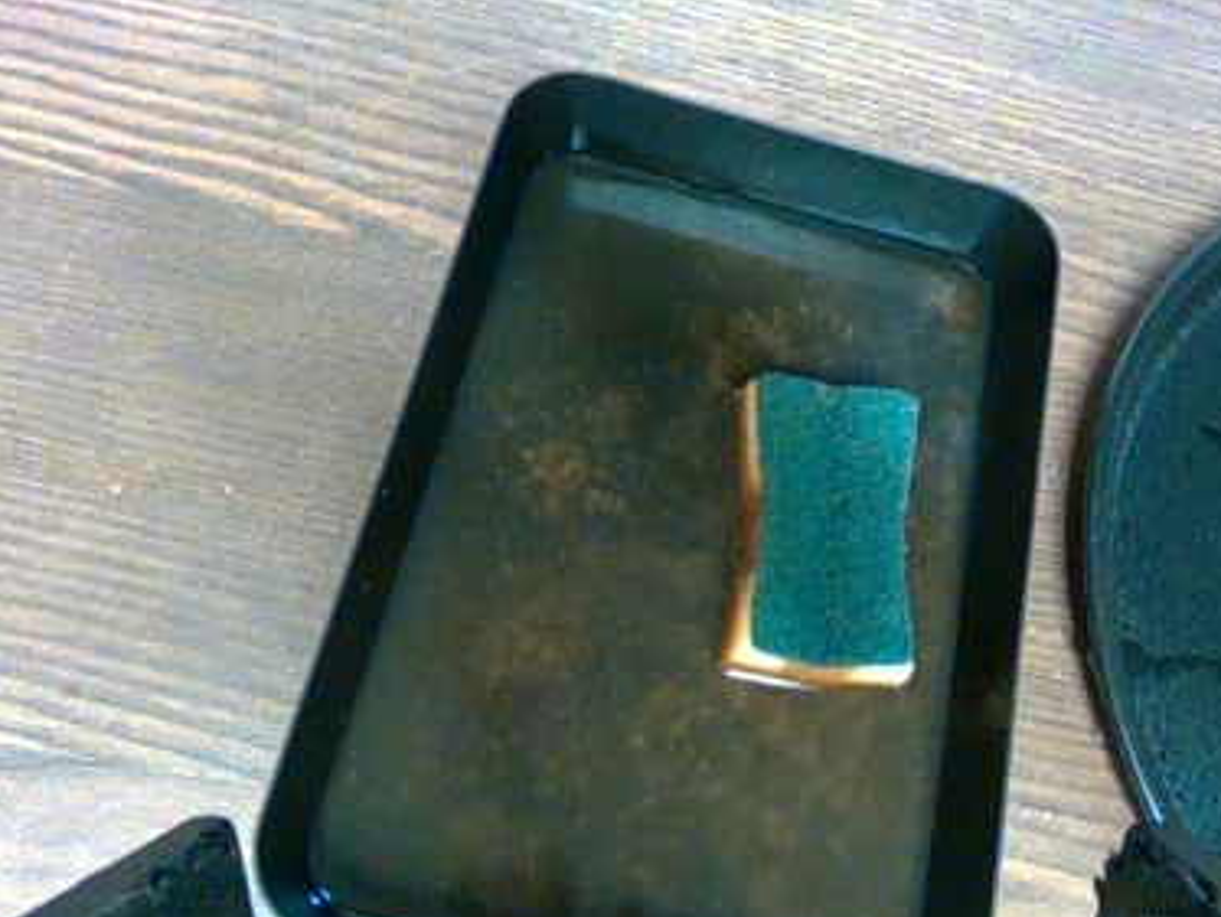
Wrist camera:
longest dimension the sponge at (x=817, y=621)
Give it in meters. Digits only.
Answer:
0.091
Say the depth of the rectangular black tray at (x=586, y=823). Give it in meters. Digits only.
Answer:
0.303
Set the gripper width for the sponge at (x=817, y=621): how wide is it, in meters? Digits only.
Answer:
0.048
